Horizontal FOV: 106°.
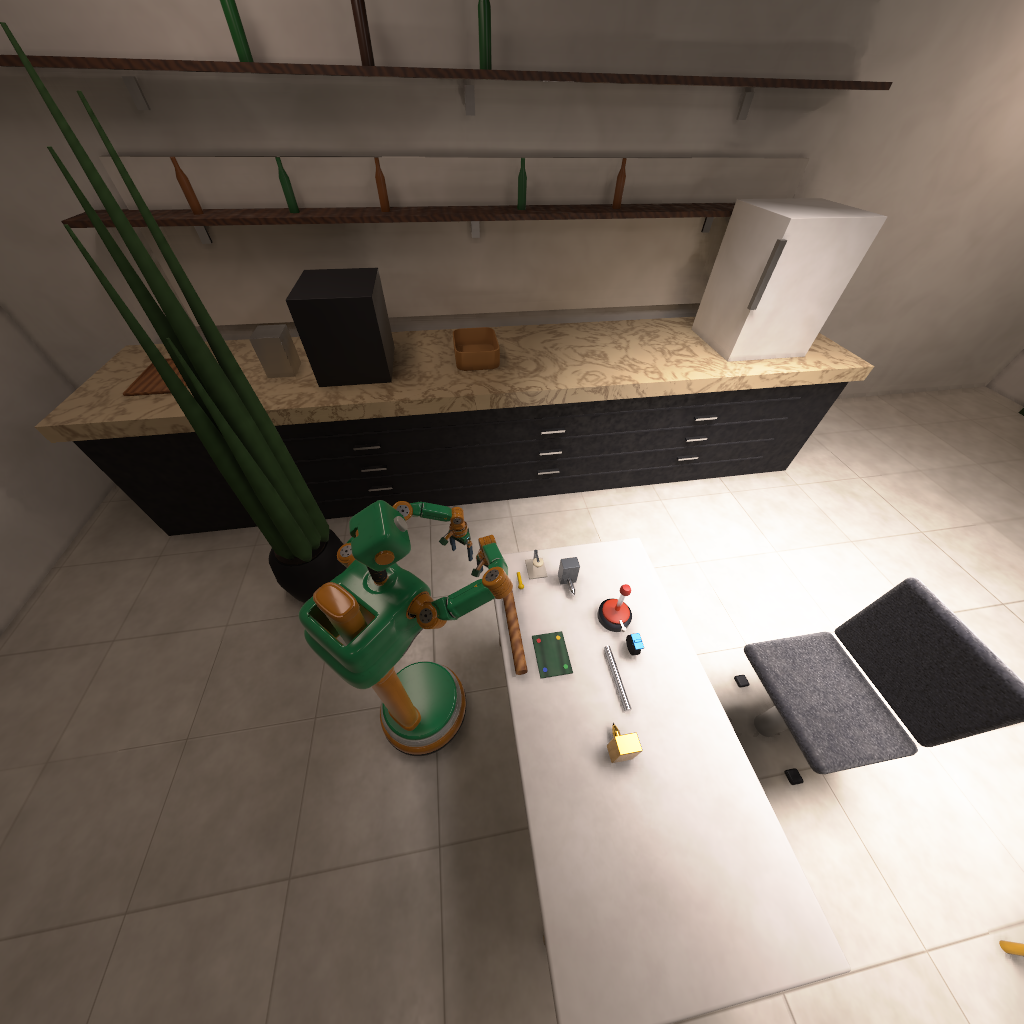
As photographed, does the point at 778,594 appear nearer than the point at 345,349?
No

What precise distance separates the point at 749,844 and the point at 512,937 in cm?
102.9

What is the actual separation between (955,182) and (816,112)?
4.546 feet

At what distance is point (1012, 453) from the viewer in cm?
353.3

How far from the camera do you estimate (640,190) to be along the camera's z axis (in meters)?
2.466

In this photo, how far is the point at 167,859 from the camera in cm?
159.7

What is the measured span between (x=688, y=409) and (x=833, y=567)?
1.466 meters

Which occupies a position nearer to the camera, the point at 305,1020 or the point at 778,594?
the point at 305,1020

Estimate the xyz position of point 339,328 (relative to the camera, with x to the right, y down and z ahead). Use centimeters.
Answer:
(-92.4, -98.3, 206.9)

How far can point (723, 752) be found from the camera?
48.37 inches

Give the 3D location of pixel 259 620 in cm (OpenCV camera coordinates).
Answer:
(-151.1, 64.9, 231.3)

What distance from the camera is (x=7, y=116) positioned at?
187.9cm

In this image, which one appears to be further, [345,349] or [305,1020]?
[345,349]

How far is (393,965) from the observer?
1415mm

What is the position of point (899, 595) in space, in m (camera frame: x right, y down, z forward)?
(1.468, 0.316, 1.464)

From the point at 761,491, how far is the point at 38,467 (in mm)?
5153

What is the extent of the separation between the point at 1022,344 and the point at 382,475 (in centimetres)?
647.0

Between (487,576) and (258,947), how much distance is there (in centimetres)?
171.2

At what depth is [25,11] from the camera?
168.1 centimetres

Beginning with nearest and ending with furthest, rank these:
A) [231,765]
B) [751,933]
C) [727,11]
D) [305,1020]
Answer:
[751,933] < [305,1020] < [231,765] < [727,11]

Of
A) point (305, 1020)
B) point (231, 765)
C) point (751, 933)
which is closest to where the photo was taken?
point (751, 933)

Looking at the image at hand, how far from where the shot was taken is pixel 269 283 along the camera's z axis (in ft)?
8.222

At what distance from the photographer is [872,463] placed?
3403 mm
